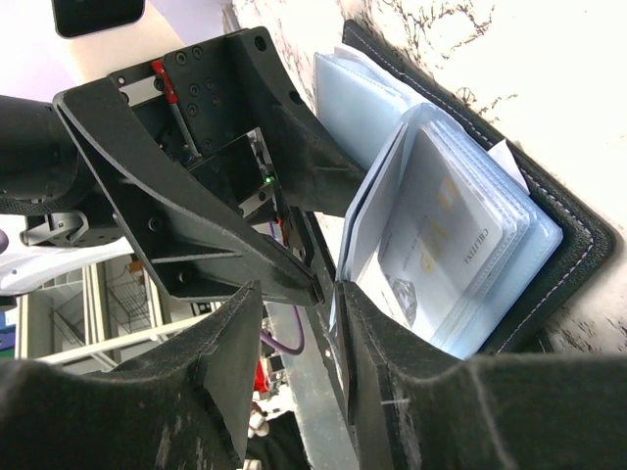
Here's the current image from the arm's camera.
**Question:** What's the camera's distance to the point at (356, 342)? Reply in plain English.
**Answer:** The distance between the lens and the point at (356, 342) is 9.7 centimetres.

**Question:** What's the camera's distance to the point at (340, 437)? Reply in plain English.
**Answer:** The distance between the lens and the point at (340, 437) is 44.3 centimetres.

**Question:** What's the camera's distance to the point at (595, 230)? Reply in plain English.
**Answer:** The distance between the lens and the point at (595, 230) is 9.7 centimetres.

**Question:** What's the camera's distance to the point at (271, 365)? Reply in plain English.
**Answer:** The distance between the lens and the point at (271, 365) is 80.8 centimetres.

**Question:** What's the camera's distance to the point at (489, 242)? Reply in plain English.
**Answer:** The distance between the lens and the point at (489, 242) is 11.9 centimetres.

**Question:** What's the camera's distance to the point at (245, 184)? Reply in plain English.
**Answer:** The distance between the lens and the point at (245, 184) is 22.0 centimetres.

